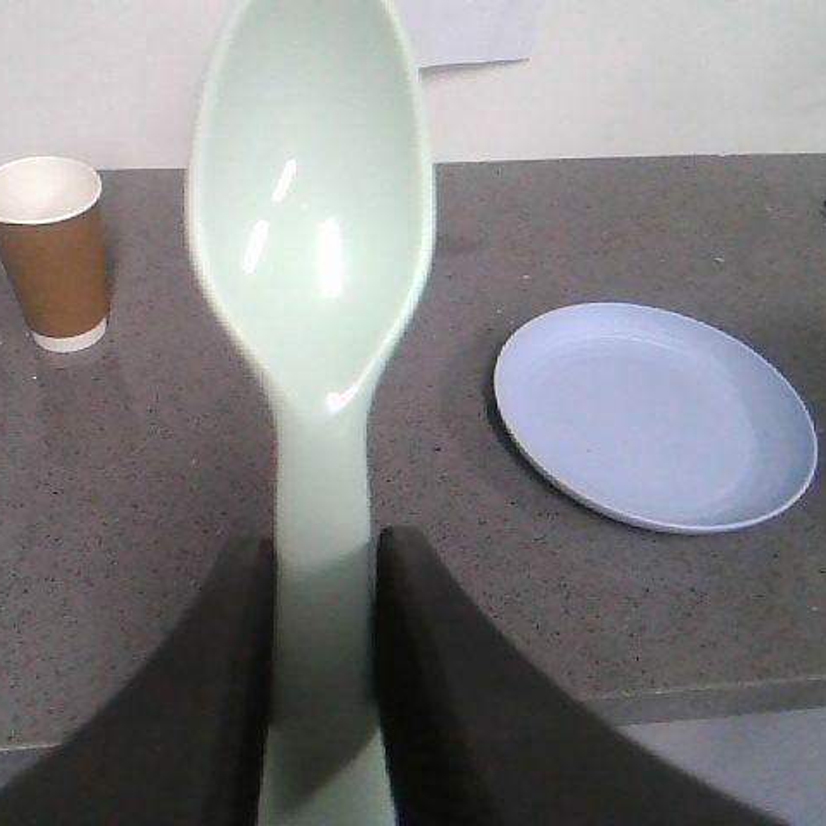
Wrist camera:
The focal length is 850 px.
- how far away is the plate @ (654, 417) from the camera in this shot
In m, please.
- 0.637 m
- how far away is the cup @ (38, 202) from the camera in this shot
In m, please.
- 0.640 m
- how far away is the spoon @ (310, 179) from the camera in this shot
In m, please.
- 0.147 m
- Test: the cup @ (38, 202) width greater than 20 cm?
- No
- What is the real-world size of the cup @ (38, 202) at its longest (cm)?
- 14.5 cm
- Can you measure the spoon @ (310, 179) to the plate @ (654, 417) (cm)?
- 55.3 cm
